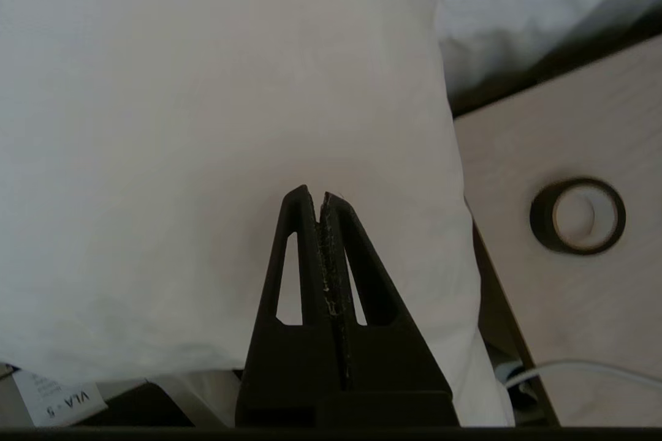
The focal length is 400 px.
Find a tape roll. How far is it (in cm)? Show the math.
Pixel: (584, 239)
Endpoints: (577, 177), (577, 254)
Span in pixels = 254 - 177 = 77 px
True span ≈ 5.5 cm
Depth = focal length × true span / span in pixels = 400 × 5.5 / 77 = 28.6 cm
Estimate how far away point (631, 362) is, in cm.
29.2
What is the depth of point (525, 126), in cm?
30.3
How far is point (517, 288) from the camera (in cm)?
29.7
